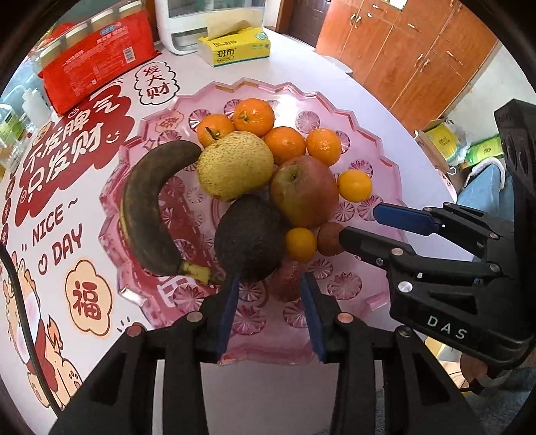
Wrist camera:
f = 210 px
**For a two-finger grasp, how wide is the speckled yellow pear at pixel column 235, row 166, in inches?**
about 2.7 inches

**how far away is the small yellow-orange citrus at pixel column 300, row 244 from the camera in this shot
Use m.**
about 0.166 metres

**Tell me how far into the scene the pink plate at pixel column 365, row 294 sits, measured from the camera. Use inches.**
about 5.5 inches

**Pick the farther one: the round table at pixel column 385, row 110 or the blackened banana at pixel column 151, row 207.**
the round table

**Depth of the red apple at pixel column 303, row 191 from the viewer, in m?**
about 0.165 metres

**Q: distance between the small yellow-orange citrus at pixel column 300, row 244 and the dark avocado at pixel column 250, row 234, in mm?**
about 44 millimetres

